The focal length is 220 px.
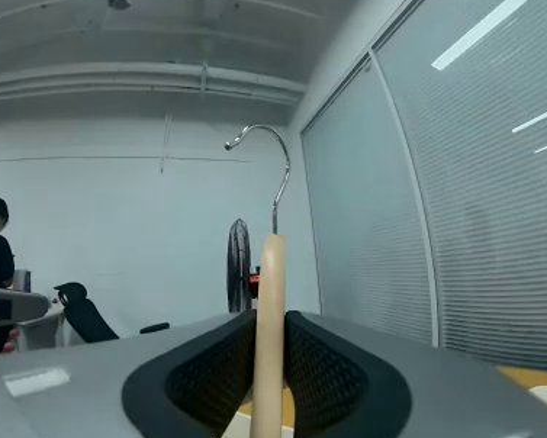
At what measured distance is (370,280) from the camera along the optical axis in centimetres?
121.7

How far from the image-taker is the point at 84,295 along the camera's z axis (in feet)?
4.06

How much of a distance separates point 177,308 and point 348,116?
193.6 cm

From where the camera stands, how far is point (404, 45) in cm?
84.7

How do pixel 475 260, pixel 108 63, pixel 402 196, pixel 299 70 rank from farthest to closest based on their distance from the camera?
1. pixel 299 70
2. pixel 108 63
3. pixel 402 196
4. pixel 475 260

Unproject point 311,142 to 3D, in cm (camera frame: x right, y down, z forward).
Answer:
(33.1, -67.0, 183.9)

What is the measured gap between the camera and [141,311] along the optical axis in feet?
5.09

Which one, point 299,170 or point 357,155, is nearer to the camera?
point 357,155

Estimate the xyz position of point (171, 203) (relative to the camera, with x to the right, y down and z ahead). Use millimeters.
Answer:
(-879, -127, 1799)

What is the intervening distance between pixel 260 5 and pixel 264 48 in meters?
0.47

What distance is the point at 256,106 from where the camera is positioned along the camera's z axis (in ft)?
7.38

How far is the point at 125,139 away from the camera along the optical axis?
177.2cm

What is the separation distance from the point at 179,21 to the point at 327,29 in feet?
4.61

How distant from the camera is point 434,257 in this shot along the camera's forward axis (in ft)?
2.73

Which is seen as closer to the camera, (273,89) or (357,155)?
(357,155)

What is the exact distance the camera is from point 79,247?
4.879 feet

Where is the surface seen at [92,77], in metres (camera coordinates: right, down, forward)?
(-1.560, -1.184, 1.342)

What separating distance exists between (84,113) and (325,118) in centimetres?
234.3

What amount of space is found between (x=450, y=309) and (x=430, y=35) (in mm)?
1255

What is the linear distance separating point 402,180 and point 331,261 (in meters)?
0.82

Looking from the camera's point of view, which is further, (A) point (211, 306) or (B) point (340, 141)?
(A) point (211, 306)

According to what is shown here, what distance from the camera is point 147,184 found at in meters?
1.77

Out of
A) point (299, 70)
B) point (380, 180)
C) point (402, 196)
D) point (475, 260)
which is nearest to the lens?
point (475, 260)
